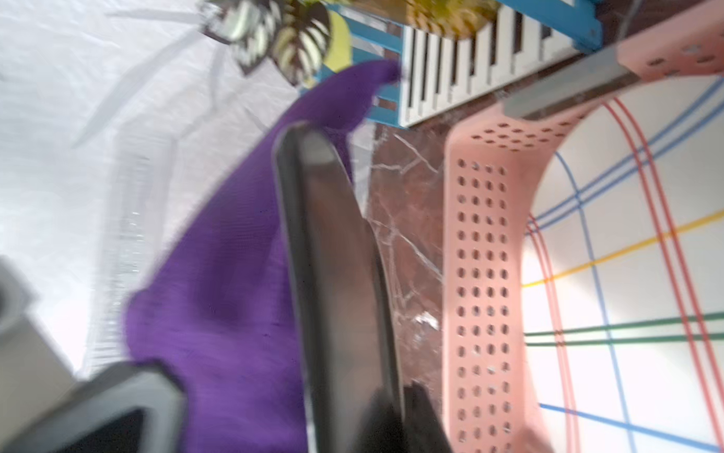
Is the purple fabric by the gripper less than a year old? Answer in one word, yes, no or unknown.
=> Unknown
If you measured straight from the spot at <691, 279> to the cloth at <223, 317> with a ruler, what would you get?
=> ~8.2 inches.
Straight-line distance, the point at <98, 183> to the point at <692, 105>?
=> ~26.3 inches.
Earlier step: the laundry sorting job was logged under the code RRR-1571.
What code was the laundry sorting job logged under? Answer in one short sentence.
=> The job was logged under the code RRR-1571.
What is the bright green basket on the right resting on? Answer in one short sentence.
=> The basket on the right is pink, not green, and a dark reddish-brown surface with pale veins can be seen beside it.
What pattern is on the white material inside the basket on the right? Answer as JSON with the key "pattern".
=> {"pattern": "crossing coloured lines"}
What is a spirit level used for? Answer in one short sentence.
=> A spirit level is used to check whether a surface is exactly horizontal or vertical.
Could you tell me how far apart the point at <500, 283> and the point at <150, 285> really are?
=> ~10.6 inches.
